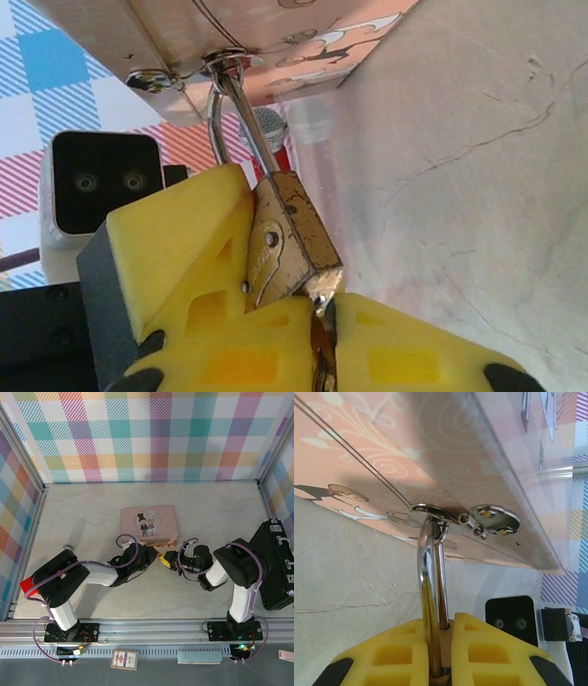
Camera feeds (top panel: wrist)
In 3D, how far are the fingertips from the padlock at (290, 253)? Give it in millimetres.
Approx. 15 millimetres
